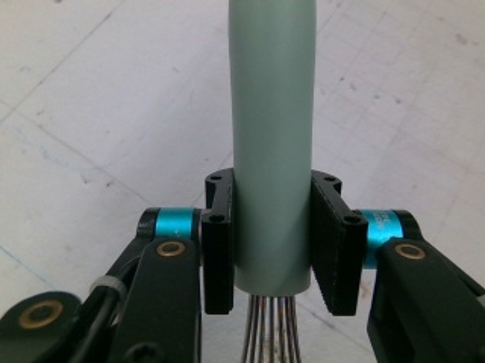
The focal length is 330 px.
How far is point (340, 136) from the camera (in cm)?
20.4
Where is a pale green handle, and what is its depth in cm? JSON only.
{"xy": [272, 24], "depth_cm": 8.1}
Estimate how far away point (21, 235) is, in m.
0.180
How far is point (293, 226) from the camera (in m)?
0.095
